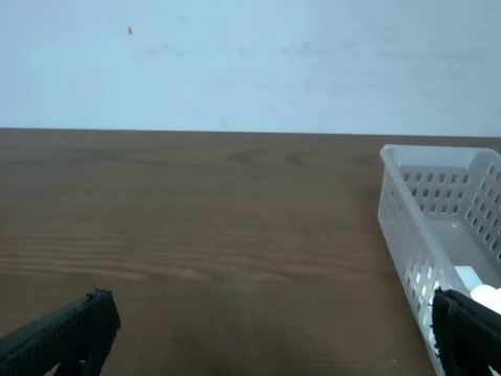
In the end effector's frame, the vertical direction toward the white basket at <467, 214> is down.
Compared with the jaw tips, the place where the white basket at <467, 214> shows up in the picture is higher.
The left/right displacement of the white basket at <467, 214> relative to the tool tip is 9.1 inches right.
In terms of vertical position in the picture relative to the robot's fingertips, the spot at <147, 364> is further down.
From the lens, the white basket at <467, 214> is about 15.6 inches away.
